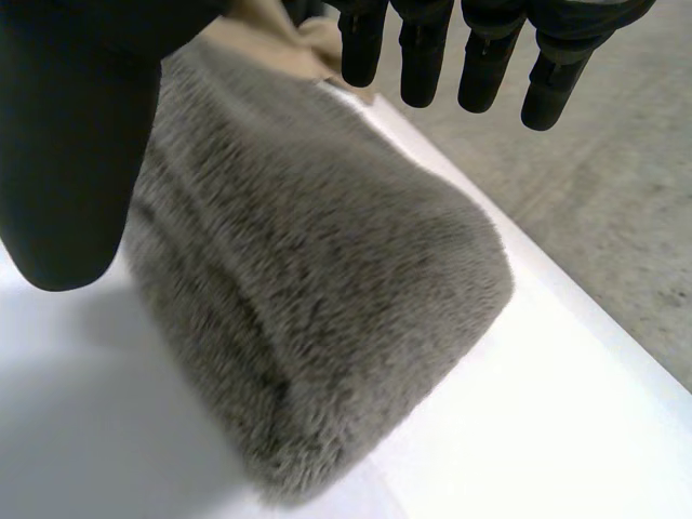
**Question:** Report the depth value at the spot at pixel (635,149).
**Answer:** About 54.2 centimetres.

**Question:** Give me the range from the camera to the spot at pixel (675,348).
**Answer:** About 52.8 centimetres.

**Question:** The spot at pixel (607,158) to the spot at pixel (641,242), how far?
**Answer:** About 11.9 centimetres.

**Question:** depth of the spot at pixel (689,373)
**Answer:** About 52.0 centimetres.

